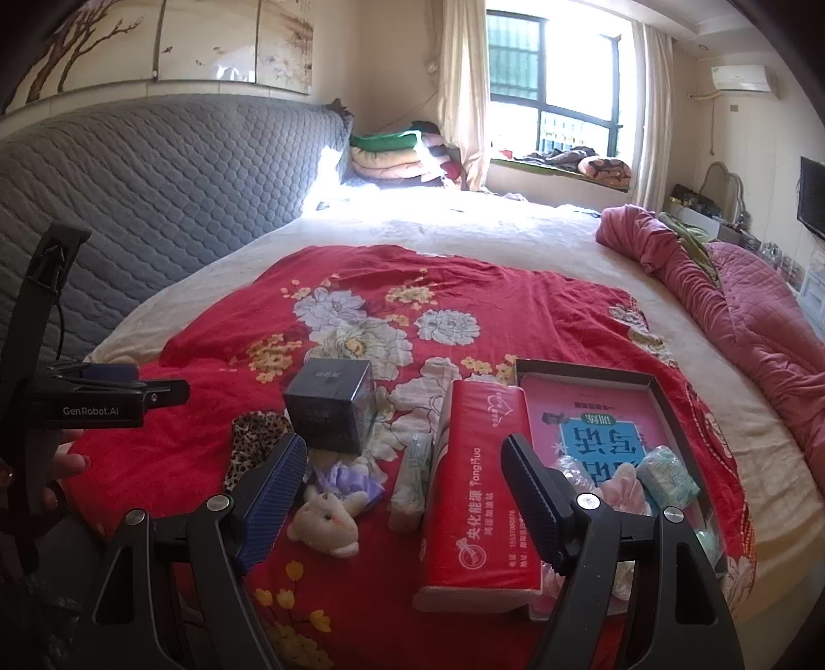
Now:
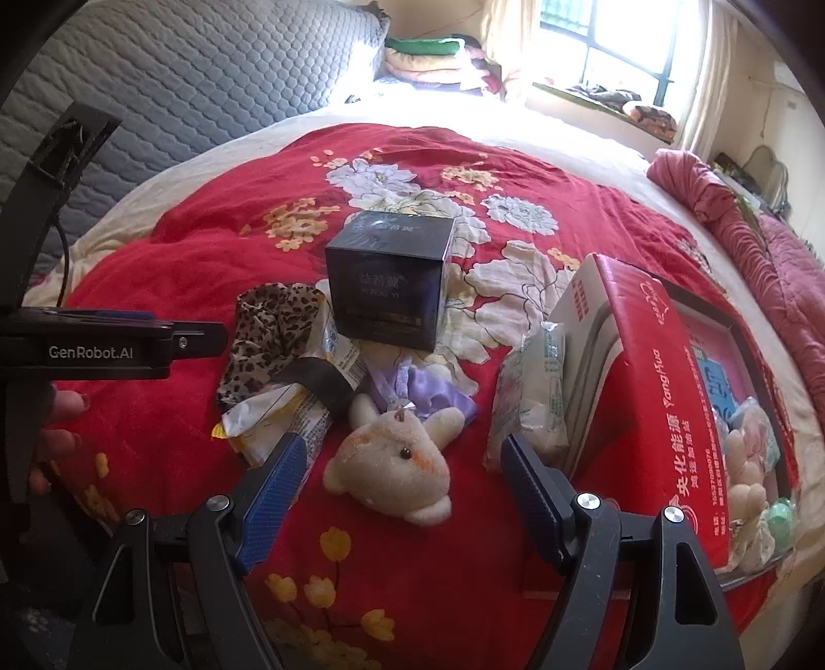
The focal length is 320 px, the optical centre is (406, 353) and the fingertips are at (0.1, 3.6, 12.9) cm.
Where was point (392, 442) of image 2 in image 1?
[320, 510]
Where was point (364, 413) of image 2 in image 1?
[311, 495]
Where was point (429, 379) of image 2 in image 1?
[350, 474]
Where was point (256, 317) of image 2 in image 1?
[245, 436]
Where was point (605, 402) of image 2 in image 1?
[434, 484]
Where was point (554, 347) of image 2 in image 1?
[417, 451]
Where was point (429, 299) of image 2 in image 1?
[352, 421]
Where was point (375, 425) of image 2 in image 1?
[312, 501]
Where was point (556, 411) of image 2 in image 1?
[416, 490]
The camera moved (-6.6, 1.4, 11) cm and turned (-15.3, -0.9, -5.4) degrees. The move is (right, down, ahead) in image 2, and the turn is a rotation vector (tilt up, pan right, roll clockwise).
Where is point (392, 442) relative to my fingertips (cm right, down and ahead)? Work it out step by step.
Match in image 1: (320, 510)
Lens distortion: too large to triangulate
Depth by eye ~ 13.7 cm
Right of the camera = (x - centre x) * depth / focal length = (392 - 406) * 13.7 / 320 = -0.6 cm
Down from the camera = (y - centre y) * depth / focal length = (442 - 353) * 13.7 / 320 = 3.8 cm
From the fingertips = (right, down, depth) - fingertips = (-0.6, 3.8, 13.7) - (0.1, 3.6, 12.9) = (-0.7, 0.2, 0.8) cm
Between the fingers? maybe
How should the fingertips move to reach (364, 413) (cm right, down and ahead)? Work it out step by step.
Match in image 1: (311, 495)
Lens distortion: too large to triangulate
Depth by eye ~ 16.6 cm
Right of the camera = (x - centre x) * depth / focal length = (364 - 406) * 16.6 / 320 = -2.2 cm
Down from the camera = (y - centre y) * depth / focal length = (413 - 353) * 16.6 / 320 = 3.1 cm
From the fingertips = (right, down, depth) - fingertips = (-2.2, 3.1, 16.6) - (0.1, 3.6, 12.9) = (-2.3, -0.5, 3.7) cm
Between the fingers? no
